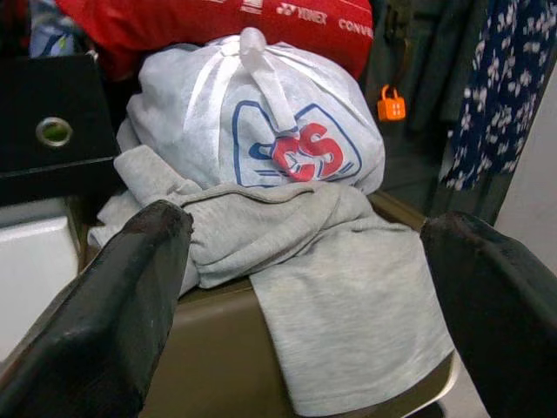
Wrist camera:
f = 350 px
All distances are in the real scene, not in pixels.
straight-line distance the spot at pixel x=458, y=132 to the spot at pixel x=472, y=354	906 mm
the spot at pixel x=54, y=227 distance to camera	338 mm
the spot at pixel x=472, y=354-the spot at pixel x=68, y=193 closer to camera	the spot at pixel x=472, y=354
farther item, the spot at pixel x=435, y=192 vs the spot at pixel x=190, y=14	the spot at pixel x=435, y=192
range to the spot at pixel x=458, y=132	863 mm
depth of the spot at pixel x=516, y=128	1015 mm
